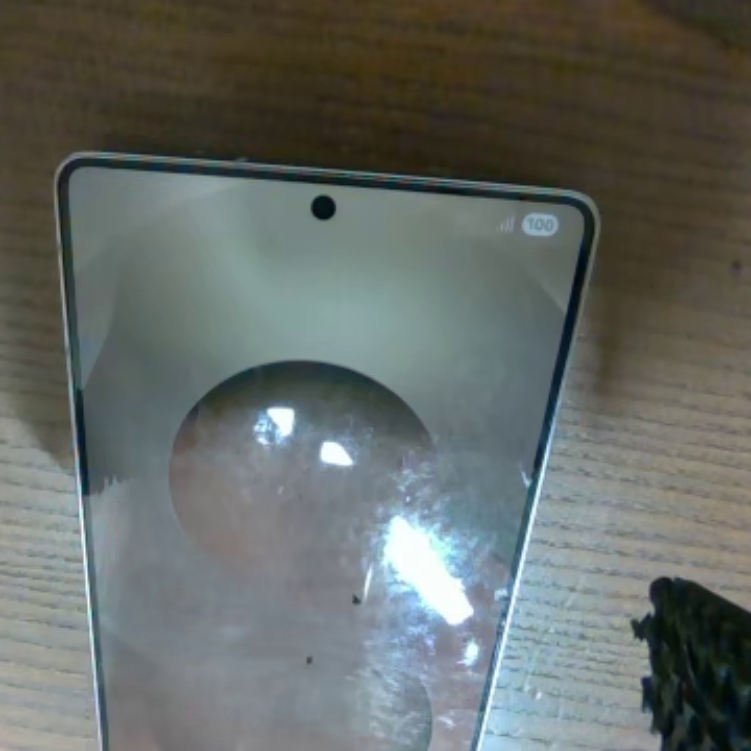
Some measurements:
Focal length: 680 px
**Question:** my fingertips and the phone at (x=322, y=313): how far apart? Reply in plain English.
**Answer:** 0.044 m, roughly.

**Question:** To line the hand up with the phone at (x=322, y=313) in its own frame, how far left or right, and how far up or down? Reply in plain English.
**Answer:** It's 0.001 m to the right and 0.035 m up in the gripper's frame.

